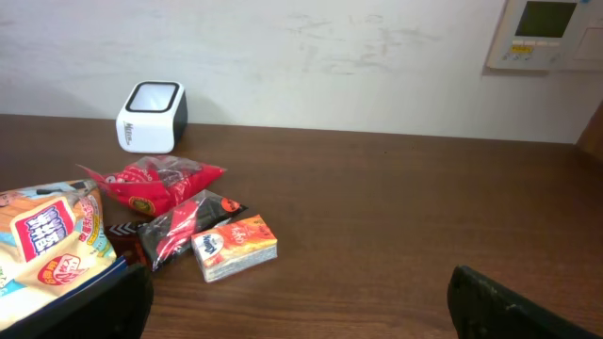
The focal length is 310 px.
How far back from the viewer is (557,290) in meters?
0.304

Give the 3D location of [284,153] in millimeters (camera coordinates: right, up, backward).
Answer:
(-26, 25, -533)

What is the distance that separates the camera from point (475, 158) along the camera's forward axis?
0.555 meters

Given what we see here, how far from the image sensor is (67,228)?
26.3cm

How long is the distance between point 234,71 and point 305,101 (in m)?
0.149

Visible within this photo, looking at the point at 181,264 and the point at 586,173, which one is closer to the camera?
the point at 181,264

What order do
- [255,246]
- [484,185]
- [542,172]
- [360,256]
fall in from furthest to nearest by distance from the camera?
[542,172] → [484,185] → [360,256] → [255,246]

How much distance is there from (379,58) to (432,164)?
218 mm

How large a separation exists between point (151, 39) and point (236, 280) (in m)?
0.479

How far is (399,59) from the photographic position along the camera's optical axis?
0.570m

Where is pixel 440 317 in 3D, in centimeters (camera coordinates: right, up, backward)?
(12.7, -13.4, -27.1)

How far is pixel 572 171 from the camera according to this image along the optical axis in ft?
1.744

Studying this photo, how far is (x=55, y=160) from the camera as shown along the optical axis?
0.474m

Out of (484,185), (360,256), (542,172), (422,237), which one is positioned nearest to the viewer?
(360,256)

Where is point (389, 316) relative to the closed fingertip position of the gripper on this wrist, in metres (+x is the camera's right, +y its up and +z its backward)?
(0.081, -0.097, -0.175)

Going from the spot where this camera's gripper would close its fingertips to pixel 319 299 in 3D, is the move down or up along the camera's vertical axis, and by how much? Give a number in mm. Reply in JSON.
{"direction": "down", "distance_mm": 87}

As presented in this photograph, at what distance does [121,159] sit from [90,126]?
176 millimetres

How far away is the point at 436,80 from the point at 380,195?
29.9 centimetres

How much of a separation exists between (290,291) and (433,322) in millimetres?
130

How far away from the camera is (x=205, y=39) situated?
21.82 inches

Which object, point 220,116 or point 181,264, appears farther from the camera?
point 220,116

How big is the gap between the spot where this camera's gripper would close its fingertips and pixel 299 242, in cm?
25.5

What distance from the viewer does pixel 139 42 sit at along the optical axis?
0.558m

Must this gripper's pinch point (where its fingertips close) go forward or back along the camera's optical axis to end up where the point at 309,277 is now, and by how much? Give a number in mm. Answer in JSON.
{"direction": "forward", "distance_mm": 209}

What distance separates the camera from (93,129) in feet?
1.898

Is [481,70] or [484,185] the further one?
[481,70]

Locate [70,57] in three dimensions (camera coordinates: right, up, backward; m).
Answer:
(-0.433, 0.209, -0.573)
